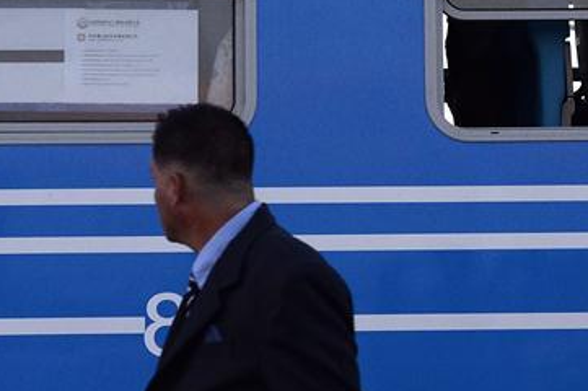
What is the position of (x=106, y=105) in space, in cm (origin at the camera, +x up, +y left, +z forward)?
(27, 55, 485)

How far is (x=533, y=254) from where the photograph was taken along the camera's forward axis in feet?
15.9

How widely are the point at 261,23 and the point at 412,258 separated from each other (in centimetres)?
82

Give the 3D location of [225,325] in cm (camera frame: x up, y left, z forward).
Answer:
(-24, 12, 299)

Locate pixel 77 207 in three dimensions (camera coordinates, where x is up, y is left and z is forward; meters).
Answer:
(-0.04, 0.63, 4.80)

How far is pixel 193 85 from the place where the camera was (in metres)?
4.88

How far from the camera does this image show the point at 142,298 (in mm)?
4785

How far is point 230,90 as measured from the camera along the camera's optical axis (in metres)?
4.90

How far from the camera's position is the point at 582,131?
491 centimetres

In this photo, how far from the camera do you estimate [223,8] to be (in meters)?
4.91

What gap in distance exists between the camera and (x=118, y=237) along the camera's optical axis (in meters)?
4.80

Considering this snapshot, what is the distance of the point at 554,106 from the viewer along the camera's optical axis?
4.96 meters

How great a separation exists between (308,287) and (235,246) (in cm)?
19

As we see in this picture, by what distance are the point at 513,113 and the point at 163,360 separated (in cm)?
217

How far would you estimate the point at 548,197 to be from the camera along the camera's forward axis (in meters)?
4.87
